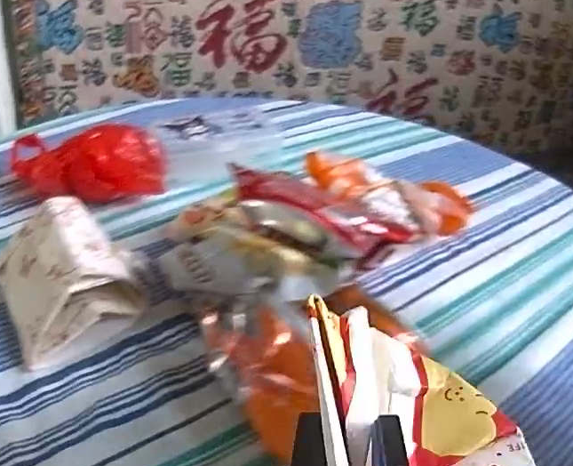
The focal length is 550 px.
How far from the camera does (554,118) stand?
881 millimetres

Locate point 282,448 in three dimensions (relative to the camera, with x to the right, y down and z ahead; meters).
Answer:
(-0.002, 0.079, 0.192)

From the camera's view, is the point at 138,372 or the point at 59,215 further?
the point at 59,215

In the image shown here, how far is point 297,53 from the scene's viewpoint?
28.25 inches

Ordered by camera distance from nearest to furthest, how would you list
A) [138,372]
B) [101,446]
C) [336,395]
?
1. [336,395]
2. [101,446]
3. [138,372]

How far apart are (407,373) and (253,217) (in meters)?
0.12

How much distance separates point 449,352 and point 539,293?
88 mm

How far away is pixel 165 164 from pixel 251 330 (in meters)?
0.18

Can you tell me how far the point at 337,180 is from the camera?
1.121 ft

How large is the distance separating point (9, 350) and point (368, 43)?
0.63 m

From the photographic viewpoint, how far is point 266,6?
671 millimetres

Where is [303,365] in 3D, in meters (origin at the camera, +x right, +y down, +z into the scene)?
(0.006, 0.048, 0.197)

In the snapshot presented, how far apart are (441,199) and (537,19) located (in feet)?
1.98

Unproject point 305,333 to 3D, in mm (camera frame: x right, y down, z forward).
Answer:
(7, 37, 203)

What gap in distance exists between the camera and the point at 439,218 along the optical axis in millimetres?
328

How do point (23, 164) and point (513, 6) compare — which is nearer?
point (23, 164)

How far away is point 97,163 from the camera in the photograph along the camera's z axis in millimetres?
332

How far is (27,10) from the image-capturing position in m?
0.59

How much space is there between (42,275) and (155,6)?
0.49m

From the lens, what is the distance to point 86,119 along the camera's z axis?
0.48 m

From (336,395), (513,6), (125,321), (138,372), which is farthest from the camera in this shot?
(513,6)

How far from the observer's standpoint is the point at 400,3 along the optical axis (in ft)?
2.32

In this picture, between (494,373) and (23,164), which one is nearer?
(494,373)
